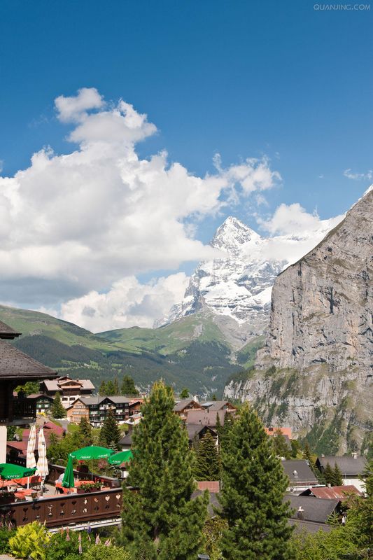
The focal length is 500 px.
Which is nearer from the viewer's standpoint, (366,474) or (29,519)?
(29,519)

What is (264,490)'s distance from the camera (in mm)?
29688

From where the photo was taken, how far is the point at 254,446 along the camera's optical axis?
31156 mm

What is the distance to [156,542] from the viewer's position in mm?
24719

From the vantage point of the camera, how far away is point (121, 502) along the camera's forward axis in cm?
3006

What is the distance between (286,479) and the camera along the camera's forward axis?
31109mm

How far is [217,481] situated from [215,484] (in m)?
3.82

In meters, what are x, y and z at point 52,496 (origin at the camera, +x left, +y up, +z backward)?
(7.47, -12.11, -27.81)

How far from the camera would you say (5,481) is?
4103cm

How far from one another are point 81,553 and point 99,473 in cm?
3607

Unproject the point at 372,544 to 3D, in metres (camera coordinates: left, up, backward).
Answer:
(-10.42, -14.79, -27.86)

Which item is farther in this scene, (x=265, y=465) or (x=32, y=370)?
(x=265, y=465)

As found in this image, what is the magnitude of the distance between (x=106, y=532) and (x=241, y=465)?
30.4 ft

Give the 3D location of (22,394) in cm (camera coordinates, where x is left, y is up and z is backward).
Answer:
(830, -580, -2522)

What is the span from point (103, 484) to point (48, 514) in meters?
10.0

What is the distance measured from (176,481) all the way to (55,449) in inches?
1607

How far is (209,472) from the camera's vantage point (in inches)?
2965

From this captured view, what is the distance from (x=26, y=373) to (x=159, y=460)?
8304 millimetres

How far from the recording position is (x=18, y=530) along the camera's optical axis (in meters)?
21.0

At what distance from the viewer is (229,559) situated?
95.8 feet
